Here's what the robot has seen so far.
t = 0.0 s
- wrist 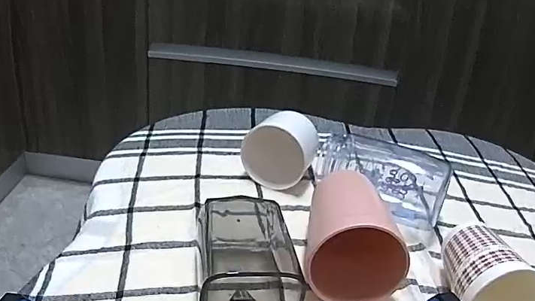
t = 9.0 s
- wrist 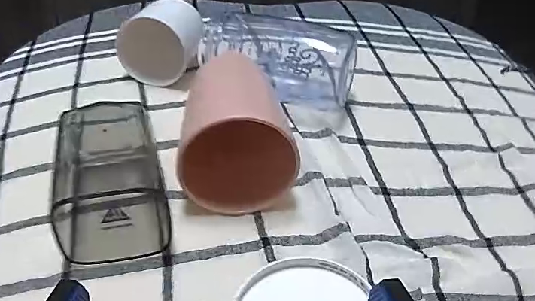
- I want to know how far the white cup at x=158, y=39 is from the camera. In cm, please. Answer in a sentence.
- It's about 37.9 centimetres away.
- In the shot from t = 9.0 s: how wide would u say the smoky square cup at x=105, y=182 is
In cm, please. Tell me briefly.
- About 7.9 centimetres, judging by the image.
